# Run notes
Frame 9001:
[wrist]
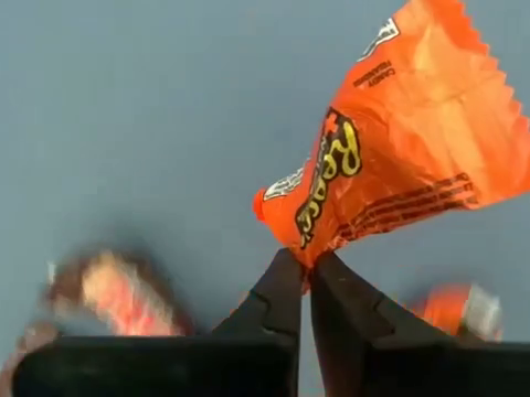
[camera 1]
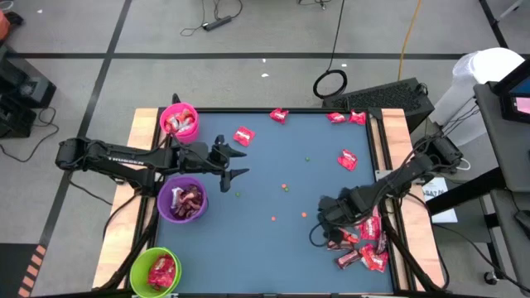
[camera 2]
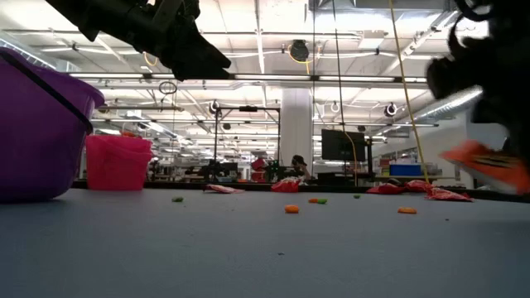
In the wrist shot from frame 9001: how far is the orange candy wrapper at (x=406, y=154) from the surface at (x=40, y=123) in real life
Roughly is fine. ~5 inches
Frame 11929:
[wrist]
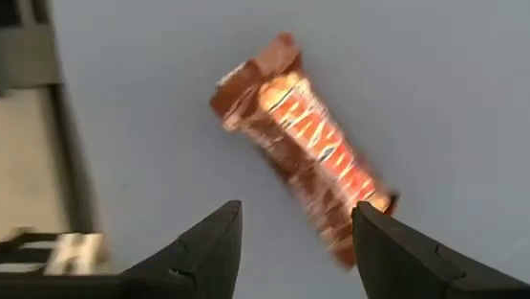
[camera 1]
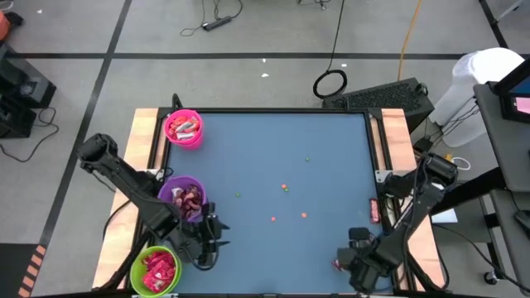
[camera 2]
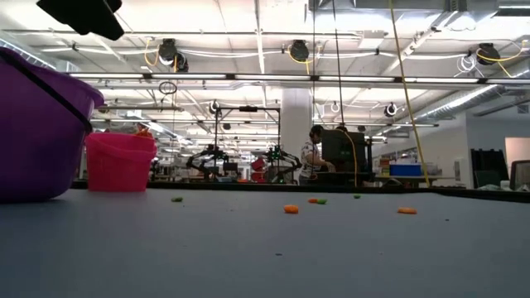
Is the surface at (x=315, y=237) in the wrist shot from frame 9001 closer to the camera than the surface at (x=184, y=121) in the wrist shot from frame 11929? yes
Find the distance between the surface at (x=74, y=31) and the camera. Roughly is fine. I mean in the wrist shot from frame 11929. ~6 inches
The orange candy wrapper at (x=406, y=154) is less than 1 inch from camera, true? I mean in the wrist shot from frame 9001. no
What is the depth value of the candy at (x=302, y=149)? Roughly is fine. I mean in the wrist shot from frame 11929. ~5 inches
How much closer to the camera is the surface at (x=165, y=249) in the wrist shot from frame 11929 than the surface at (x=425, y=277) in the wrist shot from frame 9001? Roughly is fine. 3 inches
